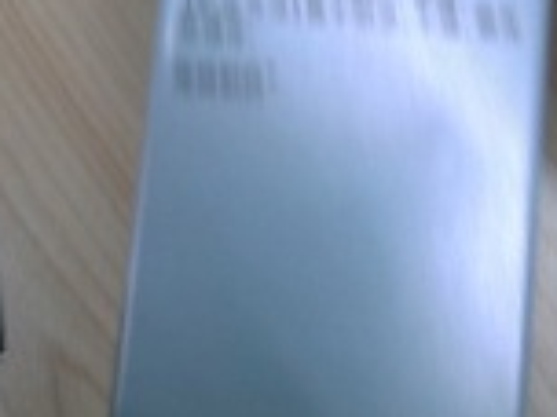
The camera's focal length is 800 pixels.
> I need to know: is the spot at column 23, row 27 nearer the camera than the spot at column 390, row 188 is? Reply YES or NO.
NO
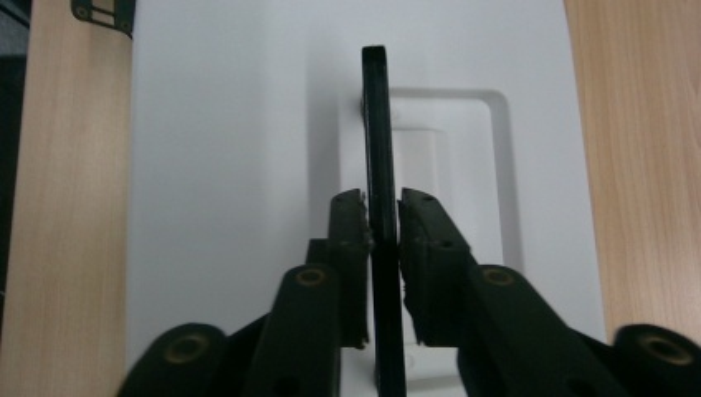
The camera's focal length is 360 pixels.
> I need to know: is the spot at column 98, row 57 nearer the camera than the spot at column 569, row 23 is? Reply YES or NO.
YES
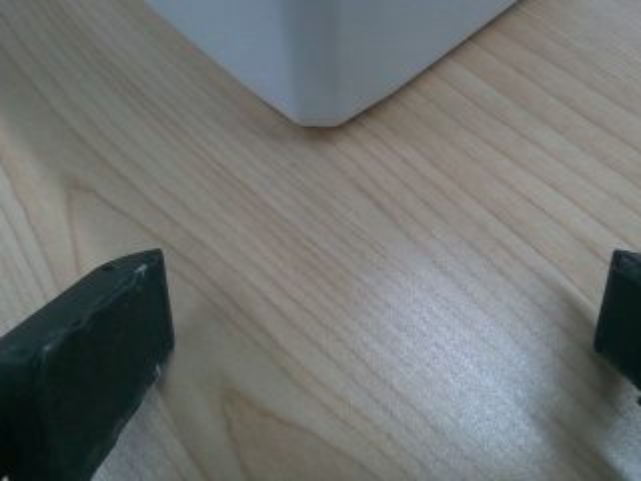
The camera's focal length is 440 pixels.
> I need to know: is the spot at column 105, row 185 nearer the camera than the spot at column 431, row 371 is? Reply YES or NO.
NO
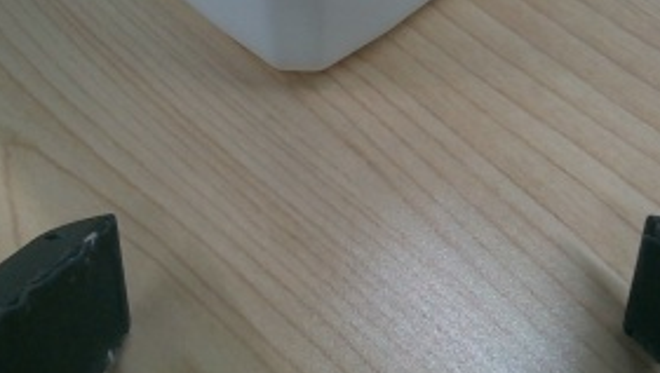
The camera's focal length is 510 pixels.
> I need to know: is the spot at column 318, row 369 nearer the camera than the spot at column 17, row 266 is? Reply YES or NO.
NO
